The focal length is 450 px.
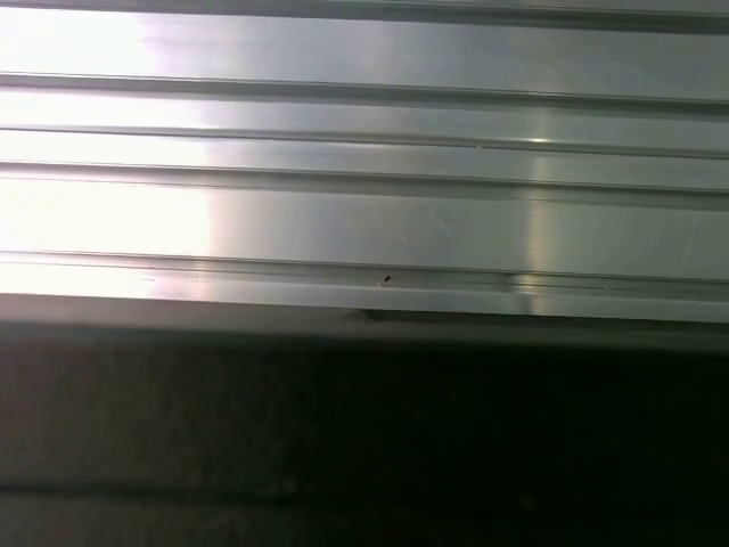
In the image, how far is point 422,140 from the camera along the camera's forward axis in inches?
7.77

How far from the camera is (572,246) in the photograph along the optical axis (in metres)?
0.197

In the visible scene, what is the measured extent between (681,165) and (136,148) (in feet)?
0.787

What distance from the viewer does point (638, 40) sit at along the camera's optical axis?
191 mm

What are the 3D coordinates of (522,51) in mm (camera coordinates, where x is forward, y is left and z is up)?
(193, -69, 98)

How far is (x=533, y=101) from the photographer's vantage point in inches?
7.58

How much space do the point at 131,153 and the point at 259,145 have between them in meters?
0.057

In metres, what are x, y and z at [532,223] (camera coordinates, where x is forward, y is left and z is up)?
(0.198, -0.075, 0.025)

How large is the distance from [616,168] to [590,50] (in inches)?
2.02

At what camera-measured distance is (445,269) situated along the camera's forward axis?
20.0cm

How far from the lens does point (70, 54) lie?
0.196m

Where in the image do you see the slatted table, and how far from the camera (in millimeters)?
(365, 205), 202 millimeters

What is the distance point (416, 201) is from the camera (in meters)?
0.200

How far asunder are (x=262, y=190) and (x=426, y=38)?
3.84 inches

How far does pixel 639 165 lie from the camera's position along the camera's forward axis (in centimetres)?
19.5
